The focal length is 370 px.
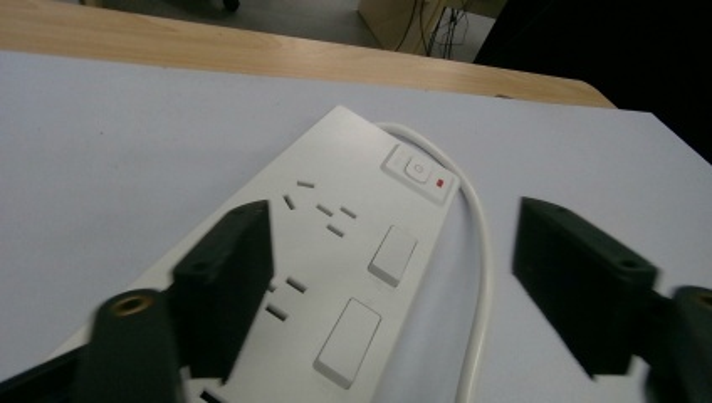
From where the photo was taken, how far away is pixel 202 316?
0.218ft

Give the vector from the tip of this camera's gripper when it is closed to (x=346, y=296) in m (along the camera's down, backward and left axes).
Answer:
(0.028, -0.024, 0.013)

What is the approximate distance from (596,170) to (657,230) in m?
0.069

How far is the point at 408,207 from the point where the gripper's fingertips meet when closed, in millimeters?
68

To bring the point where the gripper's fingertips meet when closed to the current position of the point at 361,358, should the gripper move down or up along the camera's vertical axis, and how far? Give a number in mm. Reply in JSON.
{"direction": "down", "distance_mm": 46}

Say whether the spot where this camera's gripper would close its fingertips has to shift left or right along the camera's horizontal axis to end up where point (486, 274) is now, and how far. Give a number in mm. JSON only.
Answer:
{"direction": "right", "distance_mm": 50}

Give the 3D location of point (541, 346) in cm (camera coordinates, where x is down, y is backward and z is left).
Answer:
(7.4, -18.6, -9.5)

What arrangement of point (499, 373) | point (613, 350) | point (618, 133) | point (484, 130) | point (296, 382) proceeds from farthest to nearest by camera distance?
point (618, 133) > point (484, 130) > point (499, 373) > point (296, 382) > point (613, 350)

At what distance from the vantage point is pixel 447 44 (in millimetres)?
1652

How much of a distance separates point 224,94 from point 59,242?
12.2 cm

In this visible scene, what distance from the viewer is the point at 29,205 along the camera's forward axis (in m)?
0.142

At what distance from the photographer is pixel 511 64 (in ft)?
4.188

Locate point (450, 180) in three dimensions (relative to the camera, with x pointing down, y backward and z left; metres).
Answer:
(-0.012, -0.202, -0.052)

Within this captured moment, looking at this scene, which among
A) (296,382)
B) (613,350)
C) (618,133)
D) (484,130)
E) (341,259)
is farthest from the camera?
(618,133)

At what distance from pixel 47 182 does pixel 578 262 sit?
0.192m

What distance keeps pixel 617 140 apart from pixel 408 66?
24.2 cm

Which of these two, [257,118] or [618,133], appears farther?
[618,133]

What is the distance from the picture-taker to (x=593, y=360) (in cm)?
7.2

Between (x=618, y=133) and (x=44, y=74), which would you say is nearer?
(x=44, y=74)

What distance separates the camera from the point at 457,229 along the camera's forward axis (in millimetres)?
219

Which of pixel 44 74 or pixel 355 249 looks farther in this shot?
pixel 44 74

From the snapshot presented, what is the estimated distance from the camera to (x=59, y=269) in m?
0.132

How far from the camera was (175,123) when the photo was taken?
195 mm

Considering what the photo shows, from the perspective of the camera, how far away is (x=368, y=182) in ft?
0.595

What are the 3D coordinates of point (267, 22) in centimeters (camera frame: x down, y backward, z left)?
(-77.8, -157.4, 38.4)

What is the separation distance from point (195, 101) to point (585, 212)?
11.32 inches

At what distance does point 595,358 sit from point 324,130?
15.6 centimetres
